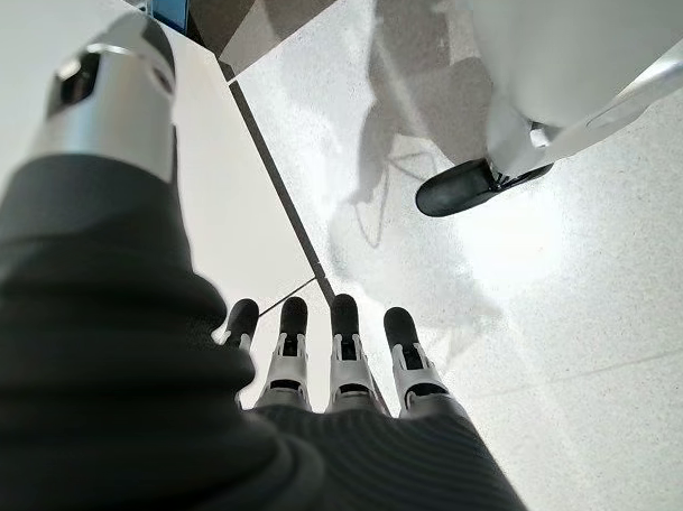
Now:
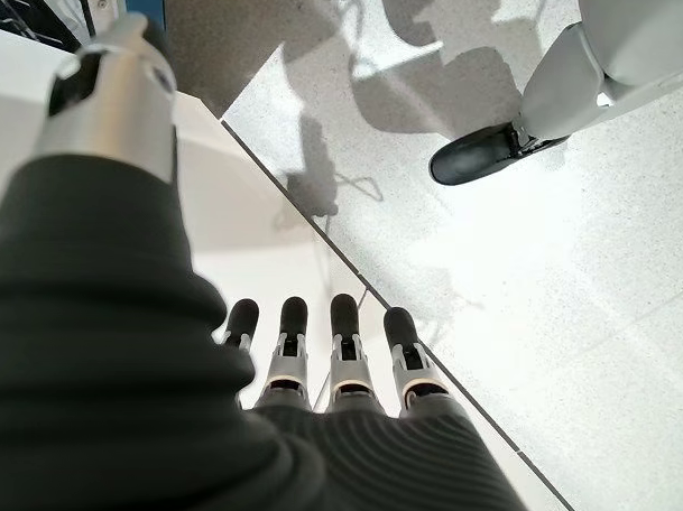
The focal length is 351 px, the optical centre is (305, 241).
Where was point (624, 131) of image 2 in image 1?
[596, 203]
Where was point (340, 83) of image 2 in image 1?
[352, 77]
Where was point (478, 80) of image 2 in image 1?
[478, 113]
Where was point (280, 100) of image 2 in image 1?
[293, 77]
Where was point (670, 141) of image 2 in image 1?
[636, 226]
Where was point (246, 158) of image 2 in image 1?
[239, 123]
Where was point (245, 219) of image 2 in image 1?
[207, 179]
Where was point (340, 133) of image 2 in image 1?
[338, 126]
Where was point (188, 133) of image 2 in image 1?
[183, 85]
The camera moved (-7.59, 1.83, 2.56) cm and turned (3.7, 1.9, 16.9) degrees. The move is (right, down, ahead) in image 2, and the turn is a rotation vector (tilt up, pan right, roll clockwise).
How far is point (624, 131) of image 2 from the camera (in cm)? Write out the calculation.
Same point in image 1: (596, 203)
Lens distortion: too large to triangulate
Depth ≈ 49.2 cm
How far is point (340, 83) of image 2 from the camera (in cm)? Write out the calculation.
Same point in image 1: (352, 77)
Lens distortion: small
Corrected for the turn = (352, 77) rotated by (-3.7, -1.9, -16.9) degrees = (294, 99)
Parallax in x = 294 − 340 = -46 px
Pixels from centre = 294 − 305 = -11 px
Depth = (focal length × move right − pixels from centre × move ahead) / parallax = (351 × (-7.59) − (-11) × 2.56) / (-46) = (-2664.09 − (-28.16)) / (-46) = -2635.93 / (-46) = 57.3 cm
